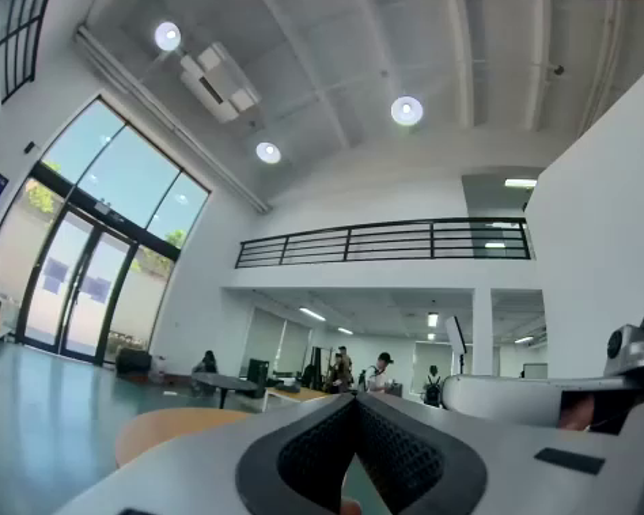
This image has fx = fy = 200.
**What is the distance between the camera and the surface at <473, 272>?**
2.28 m.

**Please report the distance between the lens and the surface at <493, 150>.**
3.06 m.

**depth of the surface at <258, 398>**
4.24 m.

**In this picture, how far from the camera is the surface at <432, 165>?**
3.59 m.

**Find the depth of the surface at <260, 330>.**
5.52 m.

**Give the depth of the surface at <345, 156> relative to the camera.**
4.72 m.

